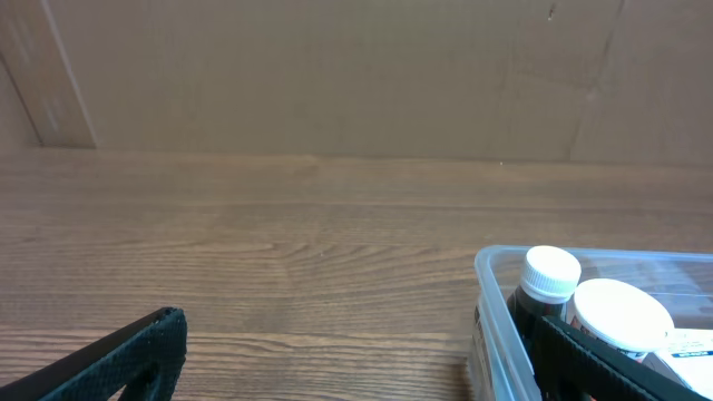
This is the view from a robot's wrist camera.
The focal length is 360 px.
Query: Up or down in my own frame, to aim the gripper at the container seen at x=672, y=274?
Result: It's down in the gripper's frame.
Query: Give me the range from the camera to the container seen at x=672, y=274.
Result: That's 0.247 m.
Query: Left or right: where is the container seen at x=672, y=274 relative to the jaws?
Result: right
